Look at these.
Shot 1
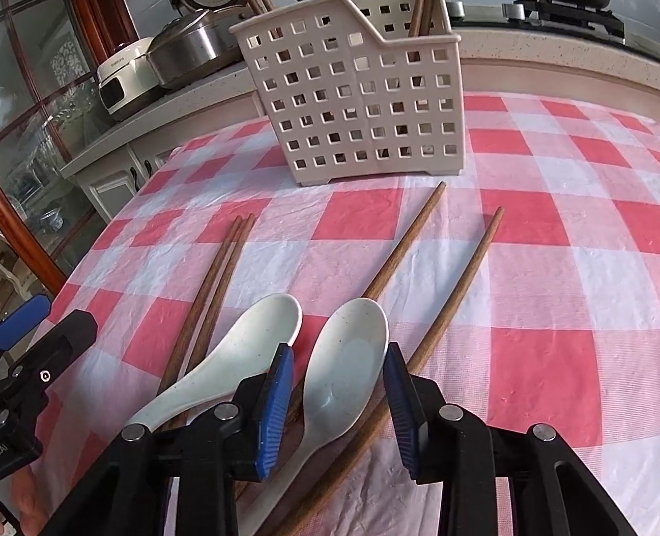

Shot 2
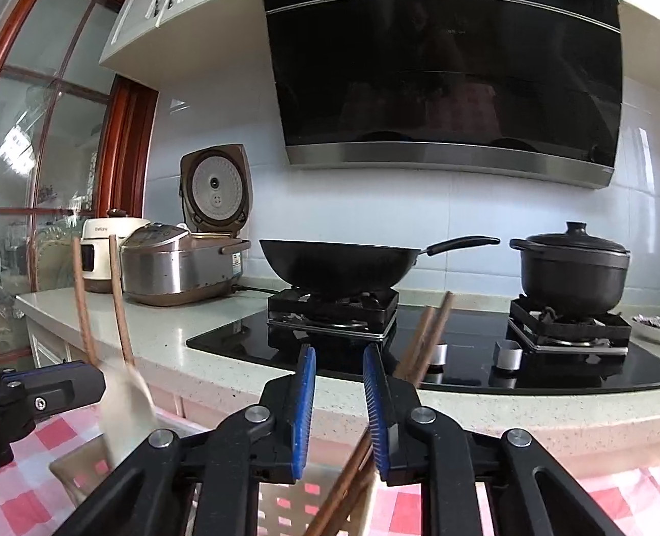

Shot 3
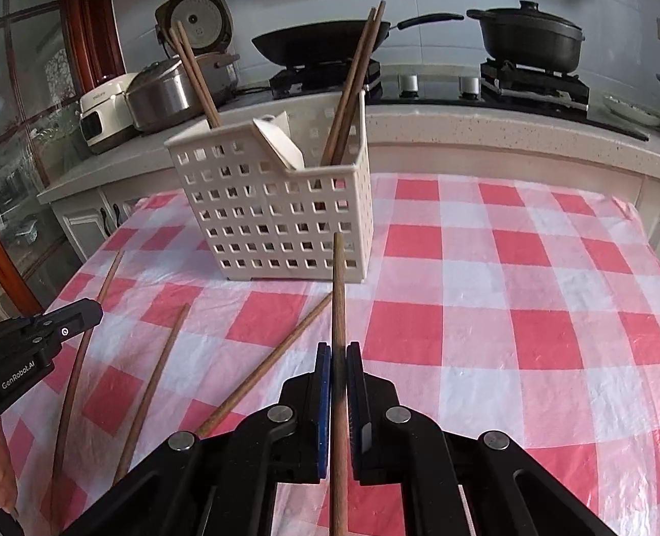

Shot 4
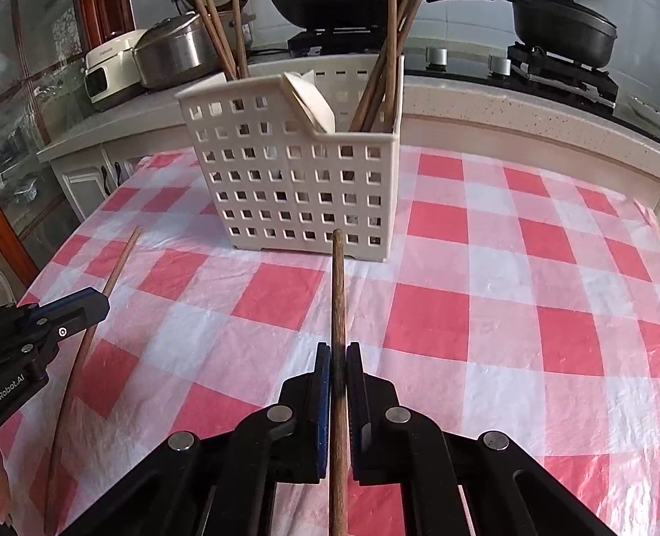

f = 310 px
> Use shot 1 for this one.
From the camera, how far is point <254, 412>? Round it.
~8cm.
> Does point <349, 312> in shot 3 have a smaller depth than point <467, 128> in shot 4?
Yes.
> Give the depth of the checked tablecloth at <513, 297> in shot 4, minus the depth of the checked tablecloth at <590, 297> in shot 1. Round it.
9cm.
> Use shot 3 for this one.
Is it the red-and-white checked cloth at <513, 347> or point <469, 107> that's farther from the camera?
Point <469, 107>.
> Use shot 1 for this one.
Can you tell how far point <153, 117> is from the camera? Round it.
~50cm.
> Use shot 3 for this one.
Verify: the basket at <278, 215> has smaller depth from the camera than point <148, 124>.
Yes.
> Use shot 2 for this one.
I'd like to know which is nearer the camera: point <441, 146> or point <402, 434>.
Point <402, 434>.
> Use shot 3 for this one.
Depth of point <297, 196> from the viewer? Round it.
~23cm.
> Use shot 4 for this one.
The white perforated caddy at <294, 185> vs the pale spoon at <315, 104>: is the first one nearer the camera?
No.
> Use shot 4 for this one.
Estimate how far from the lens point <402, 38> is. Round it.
~18cm.
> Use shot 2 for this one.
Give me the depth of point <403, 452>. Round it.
~7cm.
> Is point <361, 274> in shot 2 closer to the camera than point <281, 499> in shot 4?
No.
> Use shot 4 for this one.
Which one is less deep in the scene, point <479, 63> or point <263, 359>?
Point <263, 359>.
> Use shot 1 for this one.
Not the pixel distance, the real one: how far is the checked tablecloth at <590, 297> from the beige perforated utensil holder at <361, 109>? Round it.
~19cm.
